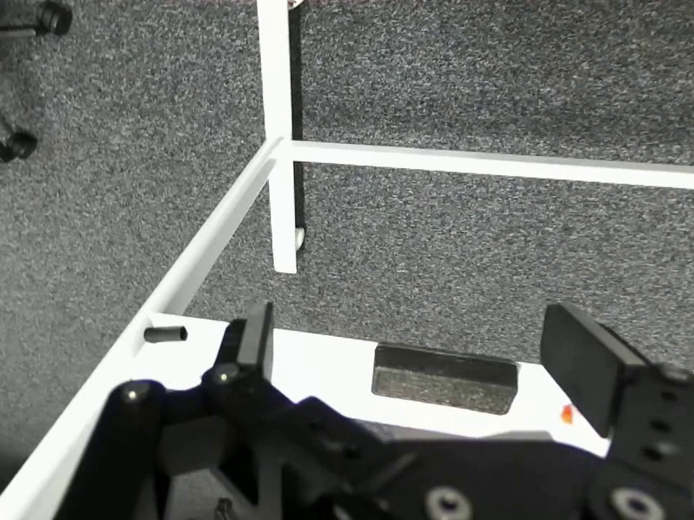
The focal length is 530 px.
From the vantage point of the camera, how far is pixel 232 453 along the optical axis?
0.376 ft

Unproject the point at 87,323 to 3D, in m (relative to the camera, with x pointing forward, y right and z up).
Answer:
(1.731, -0.884, -0.215)

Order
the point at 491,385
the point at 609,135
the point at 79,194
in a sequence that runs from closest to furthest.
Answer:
the point at 491,385, the point at 609,135, the point at 79,194

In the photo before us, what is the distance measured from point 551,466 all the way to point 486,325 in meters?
1.339

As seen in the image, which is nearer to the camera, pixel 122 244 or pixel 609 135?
pixel 609 135

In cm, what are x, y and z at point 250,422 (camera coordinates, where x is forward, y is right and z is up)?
(9.6, -1.8, -3.0)

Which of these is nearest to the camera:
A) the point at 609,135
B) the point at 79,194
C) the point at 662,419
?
the point at 662,419

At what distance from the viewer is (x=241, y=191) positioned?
2.784ft

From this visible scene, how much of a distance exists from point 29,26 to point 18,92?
198 millimetres

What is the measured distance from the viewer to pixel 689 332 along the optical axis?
4.384 ft

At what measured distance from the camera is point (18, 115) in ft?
4.232

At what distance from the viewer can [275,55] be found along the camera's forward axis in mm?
1011

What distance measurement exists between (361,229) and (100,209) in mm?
738

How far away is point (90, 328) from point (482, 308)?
128.4 cm

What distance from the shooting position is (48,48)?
1.169 m

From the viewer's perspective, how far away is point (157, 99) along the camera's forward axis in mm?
1185

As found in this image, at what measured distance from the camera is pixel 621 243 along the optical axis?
3.925 ft

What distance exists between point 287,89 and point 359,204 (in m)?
0.312

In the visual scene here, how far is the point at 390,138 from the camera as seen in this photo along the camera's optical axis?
111.6 cm

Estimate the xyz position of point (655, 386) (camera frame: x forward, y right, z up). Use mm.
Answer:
(119, 68, -28)

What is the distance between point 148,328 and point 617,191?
98.8cm

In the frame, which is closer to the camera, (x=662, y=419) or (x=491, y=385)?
(x=662, y=419)
